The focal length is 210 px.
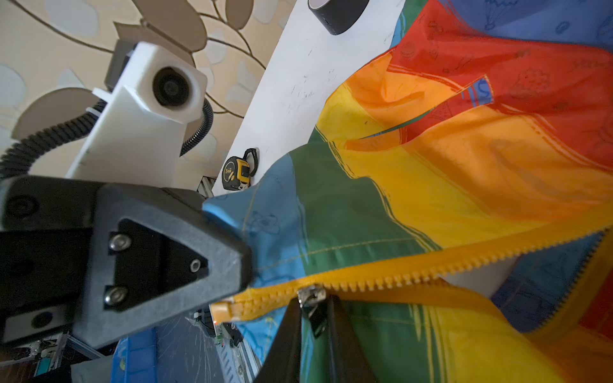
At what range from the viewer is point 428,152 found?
6.59 inches

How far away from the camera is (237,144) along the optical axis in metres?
0.509

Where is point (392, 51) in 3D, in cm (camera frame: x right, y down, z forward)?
(7.5, -12.1, 20.6)

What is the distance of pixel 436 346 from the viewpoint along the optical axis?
0.073 meters

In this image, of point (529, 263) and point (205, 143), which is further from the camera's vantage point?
point (205, 143)

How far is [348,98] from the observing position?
0.230 m

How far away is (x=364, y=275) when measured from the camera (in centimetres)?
8.0

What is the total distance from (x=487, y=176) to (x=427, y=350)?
0.368 feet

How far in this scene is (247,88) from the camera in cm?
56.5

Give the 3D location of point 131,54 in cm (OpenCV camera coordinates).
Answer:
(-10.9, -7.3, 12.7)

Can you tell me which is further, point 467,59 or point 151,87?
point 467,59

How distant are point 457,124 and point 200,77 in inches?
7.35

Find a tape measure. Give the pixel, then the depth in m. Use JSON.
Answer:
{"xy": [239, 171], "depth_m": 0.410}

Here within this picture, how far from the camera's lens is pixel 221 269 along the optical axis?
85mm

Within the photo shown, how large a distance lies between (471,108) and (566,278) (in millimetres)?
118

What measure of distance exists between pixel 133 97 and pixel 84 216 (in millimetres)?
67

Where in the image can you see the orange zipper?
(414,268)

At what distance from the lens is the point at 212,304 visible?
9.0cm

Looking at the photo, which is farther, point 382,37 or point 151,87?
point 382,37
